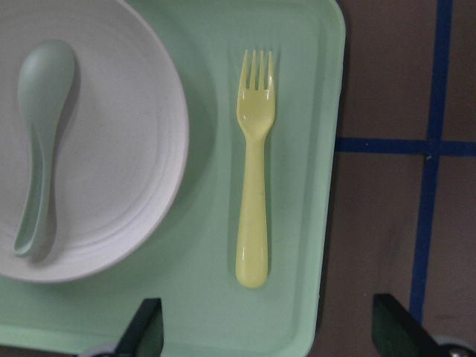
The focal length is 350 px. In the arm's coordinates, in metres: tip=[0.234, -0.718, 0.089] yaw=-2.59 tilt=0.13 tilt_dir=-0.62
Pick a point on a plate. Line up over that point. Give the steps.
Plate: at (123, 139)
Going straight down, the gripper lands at: (264, 266)
Error right in the picture: about -0.095 m
Error up in the picture: about 0.089 m
Picture right, in the arm's axes = (cos(yaw), sin(yaw)) = (cos(-2.59), sin(-2.59)) = (-0.852, -0.524)
Picture up, in the arm's axes = (-sin(yaw), cos(yaw)) = (0.524, -0.852)
Move = error right * picture right + error up * picture up = -0.095 * (-0.852, -0.524) + 0.089 * (0.524, -0.852) = (0.128, -0.026) m
Target = tip + move = (0.234, -0.718) + (0.128, -0.026) = (0.362, -0.744) m
Distance to move = sqrt(0.128^2 + (-0.026)^2) = 0.131 m
Lined up already (within 0.02 m)? 0.131 >= 0.02, so no
